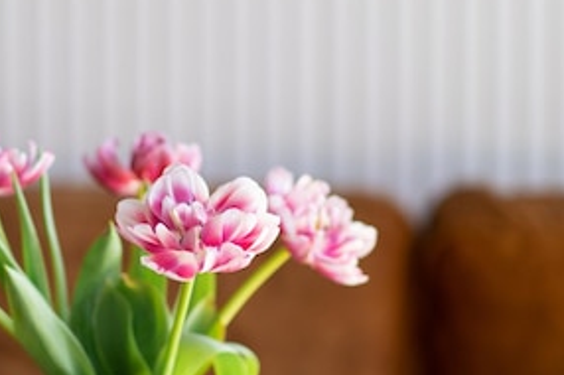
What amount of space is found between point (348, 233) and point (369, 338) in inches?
36.9

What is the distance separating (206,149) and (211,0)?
22 centimetres

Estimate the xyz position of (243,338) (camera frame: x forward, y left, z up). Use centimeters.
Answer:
(202, 5, -19)

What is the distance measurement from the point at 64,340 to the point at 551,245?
1.09 metres

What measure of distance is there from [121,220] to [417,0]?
142 cm

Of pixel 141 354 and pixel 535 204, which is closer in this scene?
pixel 141 354

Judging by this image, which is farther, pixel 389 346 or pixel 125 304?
pixel 389 346

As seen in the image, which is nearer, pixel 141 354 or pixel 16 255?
pixel 141 354

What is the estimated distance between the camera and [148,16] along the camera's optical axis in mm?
2293

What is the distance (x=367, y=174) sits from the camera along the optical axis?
7.59 ft

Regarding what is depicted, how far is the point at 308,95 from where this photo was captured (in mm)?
2302

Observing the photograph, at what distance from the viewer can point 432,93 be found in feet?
7.58

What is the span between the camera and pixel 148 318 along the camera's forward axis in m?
1.11

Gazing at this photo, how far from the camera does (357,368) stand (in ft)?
6.68

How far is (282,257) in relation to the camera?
46.1 inches

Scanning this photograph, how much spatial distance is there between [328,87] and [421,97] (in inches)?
5.3

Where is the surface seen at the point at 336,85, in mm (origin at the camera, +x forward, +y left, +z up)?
(2304, -79, 148)

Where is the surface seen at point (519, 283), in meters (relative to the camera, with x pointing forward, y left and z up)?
(2.03, -0.30, -0.12)

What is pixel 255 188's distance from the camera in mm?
956

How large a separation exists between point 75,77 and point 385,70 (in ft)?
1.49

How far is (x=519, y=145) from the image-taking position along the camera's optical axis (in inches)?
91.3
